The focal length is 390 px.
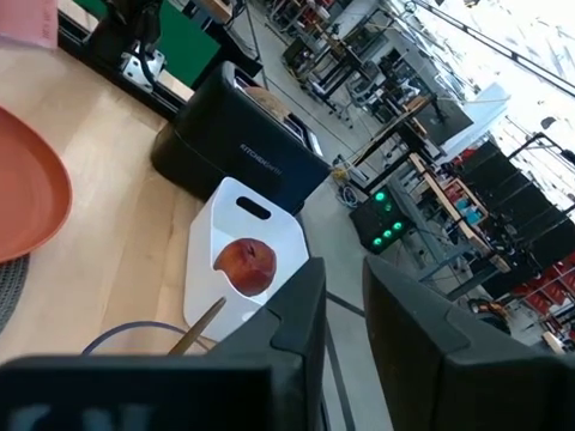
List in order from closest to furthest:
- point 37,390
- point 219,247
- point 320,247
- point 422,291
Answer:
point 37,390, point 422,291, point 219,247, point 320,247

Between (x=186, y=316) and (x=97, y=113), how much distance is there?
0.321 meters

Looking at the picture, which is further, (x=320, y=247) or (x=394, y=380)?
(x=320, y=247)

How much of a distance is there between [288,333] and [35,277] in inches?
13.50

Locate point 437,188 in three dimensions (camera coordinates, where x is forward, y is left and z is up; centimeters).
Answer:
(313.6, -123.1, 22.1)

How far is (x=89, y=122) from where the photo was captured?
518mm

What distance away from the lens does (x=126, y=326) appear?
362mm

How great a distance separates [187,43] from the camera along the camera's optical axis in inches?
62.41

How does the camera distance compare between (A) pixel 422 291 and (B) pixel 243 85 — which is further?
(B) pixel 243 85

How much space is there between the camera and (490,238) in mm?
2899

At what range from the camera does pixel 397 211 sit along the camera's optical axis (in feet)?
10.488

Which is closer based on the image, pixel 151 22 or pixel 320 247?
pixel 151 22

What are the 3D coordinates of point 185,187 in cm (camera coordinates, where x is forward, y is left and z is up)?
(56.4, 14.6, 4.1)

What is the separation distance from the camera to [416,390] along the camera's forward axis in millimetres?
71

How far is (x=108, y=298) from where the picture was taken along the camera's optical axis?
1.207 ft

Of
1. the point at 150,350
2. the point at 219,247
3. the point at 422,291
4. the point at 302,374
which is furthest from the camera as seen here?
the point at 219,247

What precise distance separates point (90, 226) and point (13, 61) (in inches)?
10.33

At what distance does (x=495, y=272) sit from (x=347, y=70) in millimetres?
2831

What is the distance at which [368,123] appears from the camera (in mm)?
4533

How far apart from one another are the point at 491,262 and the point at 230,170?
2.914 metres

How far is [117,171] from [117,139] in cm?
6.9

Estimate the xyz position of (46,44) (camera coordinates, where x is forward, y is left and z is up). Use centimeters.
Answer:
(25.4, 15.6, 11.0)

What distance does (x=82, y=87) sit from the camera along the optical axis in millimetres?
558
